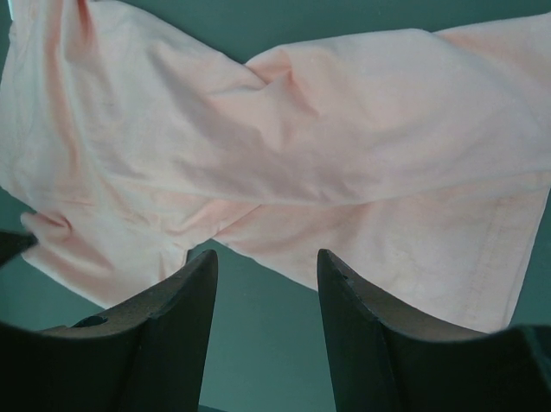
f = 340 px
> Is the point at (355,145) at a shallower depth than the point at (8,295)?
yes
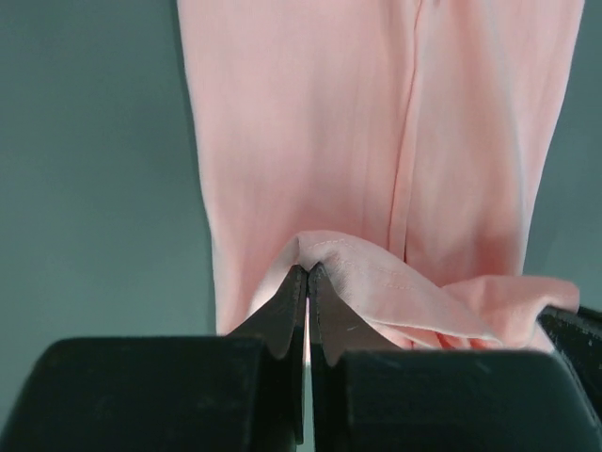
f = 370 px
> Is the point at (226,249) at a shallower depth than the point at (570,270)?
yes
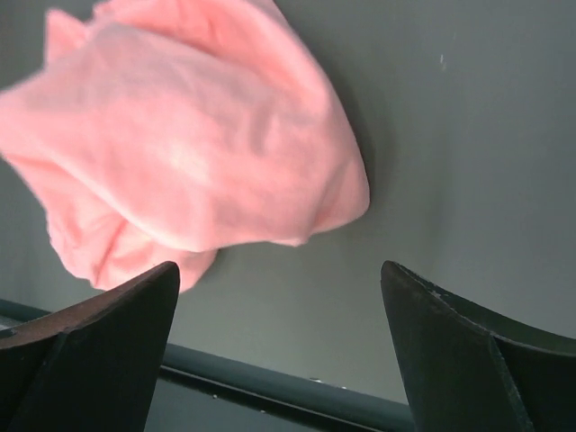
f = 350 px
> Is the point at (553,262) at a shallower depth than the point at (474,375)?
no
